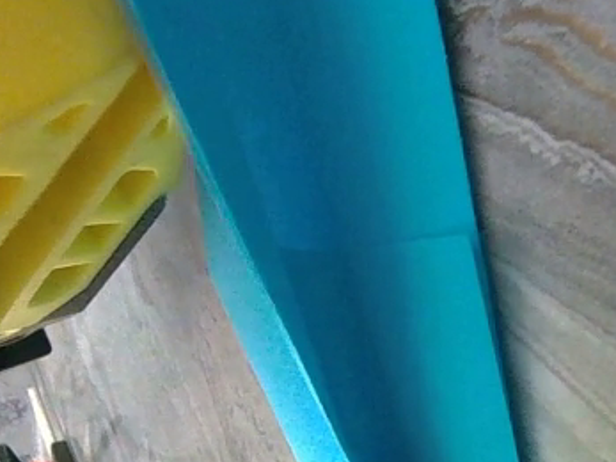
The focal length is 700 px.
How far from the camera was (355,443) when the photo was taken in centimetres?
8.9

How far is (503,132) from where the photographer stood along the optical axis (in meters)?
0.075

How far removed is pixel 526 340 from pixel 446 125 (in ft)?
0.083

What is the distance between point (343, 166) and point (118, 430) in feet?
0.831

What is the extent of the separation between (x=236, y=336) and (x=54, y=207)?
0.057 meters

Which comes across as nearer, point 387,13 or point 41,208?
point 387,13

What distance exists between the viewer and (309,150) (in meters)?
0.086

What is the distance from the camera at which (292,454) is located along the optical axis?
0.448 ft

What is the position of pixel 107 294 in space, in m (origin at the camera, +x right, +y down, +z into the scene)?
(-0.080, 0.026, 0.286)

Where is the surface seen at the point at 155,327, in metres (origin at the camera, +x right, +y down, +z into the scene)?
(-0.048, 0.031, 0.221)

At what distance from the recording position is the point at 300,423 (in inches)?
4.92

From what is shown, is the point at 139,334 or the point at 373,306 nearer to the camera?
the point at 373,306

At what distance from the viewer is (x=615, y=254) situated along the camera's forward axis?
0.063 meters

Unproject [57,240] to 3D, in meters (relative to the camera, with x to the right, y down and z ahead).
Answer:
(-0.040, 0.002, 0.115)

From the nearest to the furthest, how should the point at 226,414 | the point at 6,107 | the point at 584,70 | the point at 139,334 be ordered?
the point at 584,70, the point at 6,107, the point at 226,414, the point at 139,334

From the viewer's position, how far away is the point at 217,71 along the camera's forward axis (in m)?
0.092

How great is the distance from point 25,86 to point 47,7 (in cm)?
1.1

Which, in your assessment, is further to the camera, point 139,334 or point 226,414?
point 139,334

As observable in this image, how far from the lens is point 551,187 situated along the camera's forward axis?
2.74 inches

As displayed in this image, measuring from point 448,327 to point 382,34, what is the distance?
0.111ft

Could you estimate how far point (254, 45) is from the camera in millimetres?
89

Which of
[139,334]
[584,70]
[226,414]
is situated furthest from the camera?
[139,334]
